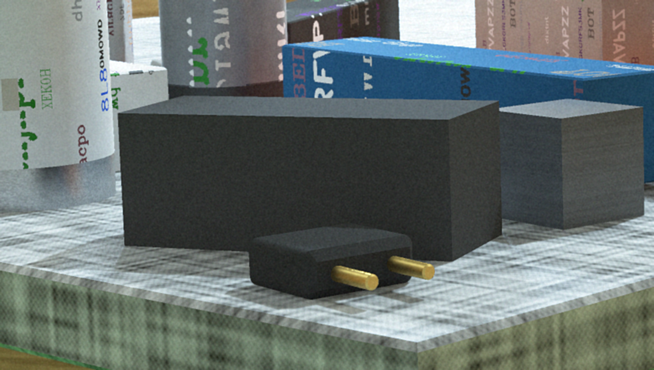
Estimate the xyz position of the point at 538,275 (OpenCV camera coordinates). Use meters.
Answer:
(0.060, 0.026, 0.597)

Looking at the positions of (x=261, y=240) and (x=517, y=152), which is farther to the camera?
(x=517, y=152)

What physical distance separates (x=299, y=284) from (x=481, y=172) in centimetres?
9.1

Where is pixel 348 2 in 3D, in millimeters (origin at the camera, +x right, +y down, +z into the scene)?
(12, -98, 1137)

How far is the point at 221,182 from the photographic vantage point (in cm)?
64.7

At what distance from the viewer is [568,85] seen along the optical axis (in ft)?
2.347

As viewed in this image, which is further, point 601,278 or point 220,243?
point 220,243

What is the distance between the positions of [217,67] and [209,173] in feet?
0.960

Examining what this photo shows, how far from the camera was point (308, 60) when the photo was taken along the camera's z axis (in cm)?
85.4

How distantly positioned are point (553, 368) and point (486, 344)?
0.094 feet

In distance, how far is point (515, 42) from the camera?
3.415ft

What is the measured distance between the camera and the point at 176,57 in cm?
94.5

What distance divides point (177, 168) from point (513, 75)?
5.73 inches

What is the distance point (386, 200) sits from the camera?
62.6 cm

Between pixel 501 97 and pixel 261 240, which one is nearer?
pixel 261 240

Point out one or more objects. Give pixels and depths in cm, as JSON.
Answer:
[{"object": "block", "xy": [311, 170], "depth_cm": 63.4}]

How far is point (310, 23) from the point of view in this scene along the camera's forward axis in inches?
41.52

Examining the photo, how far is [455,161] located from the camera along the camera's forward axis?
0.620 metres
